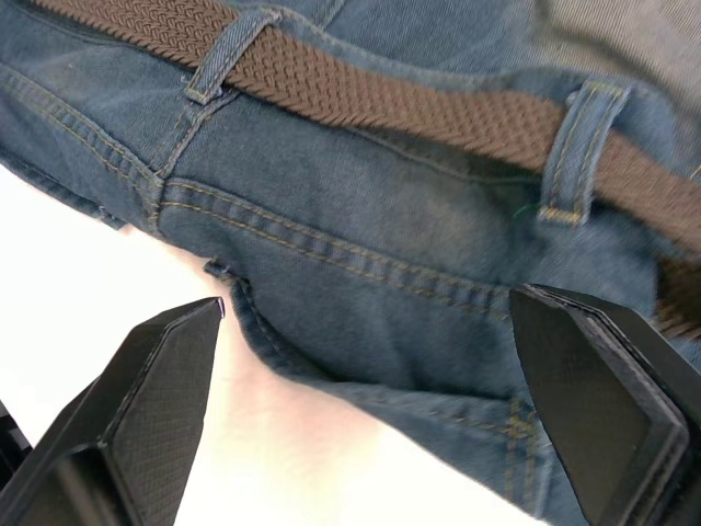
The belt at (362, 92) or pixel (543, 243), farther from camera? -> The belt at (362, 92)
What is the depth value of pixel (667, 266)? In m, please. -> Approximately 0.10 meters
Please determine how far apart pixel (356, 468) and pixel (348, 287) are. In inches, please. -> Approximately 3 inches
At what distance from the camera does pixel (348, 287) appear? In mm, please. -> Approximately 131 millimeters
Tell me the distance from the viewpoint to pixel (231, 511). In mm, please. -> Approximately 159 millimeters
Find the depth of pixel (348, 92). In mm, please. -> Approximately 134 millimeters
